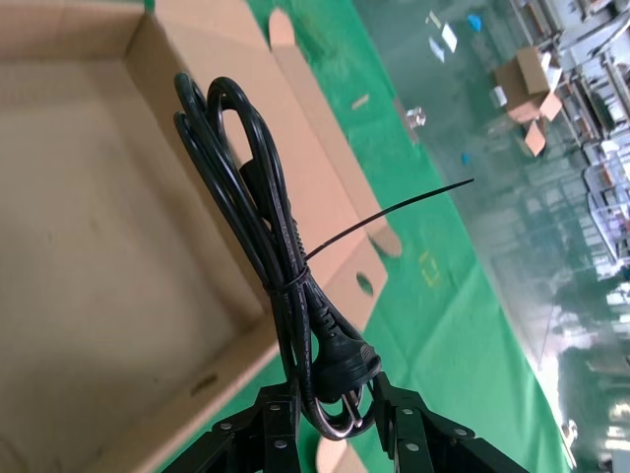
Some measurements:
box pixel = (x=89, y=256)
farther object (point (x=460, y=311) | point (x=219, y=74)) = point (x=460, y=311)
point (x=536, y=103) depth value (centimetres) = 368.5
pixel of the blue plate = blue plate not found
